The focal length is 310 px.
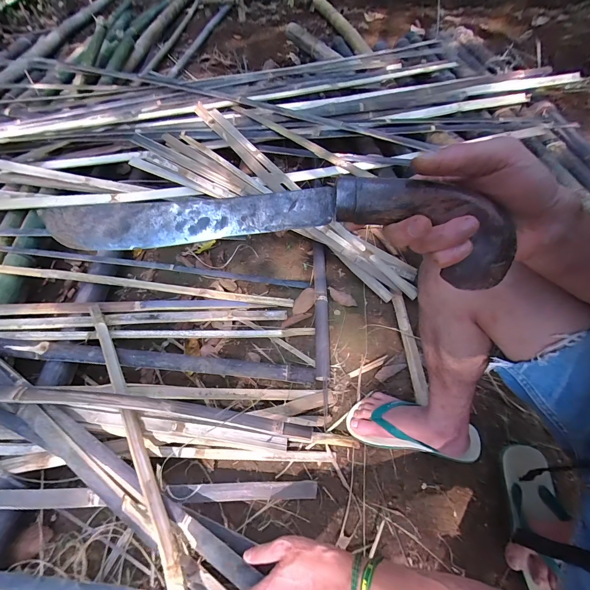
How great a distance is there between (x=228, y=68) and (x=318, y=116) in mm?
1302

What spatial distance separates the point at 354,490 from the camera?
0.626m

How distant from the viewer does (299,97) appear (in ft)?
3.712

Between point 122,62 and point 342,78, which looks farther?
point 122,62

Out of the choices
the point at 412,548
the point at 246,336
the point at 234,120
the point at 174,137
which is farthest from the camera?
the point at 234,120

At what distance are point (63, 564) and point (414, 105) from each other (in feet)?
4.922

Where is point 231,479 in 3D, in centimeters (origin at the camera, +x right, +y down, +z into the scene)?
(-13.3, 38.6, 64.1)

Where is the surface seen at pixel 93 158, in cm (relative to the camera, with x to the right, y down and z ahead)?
(-69.1, -46.6, 104.6)

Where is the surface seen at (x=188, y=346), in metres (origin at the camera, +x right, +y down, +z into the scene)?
(-0.285, 0.138, 0.818)

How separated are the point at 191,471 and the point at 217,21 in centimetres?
281.3

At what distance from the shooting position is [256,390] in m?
0.719

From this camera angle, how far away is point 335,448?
66.2 centimetres

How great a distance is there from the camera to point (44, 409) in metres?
0.589

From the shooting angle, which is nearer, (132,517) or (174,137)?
(132,517)

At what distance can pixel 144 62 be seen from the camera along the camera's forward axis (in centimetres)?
202.8

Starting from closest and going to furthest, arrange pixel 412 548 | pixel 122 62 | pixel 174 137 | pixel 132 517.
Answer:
pixel 132 517 < pixel 412 548 < pixel 174 137 < pixel 122 62

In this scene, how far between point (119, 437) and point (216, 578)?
1.002ft

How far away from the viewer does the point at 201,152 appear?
0.979 meters

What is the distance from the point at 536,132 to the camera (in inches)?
36.47

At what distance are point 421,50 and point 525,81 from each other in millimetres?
407

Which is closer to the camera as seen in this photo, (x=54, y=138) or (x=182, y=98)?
(x=54, y=138)

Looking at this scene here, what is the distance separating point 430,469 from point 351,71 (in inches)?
53.54

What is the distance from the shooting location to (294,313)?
34.64 inches
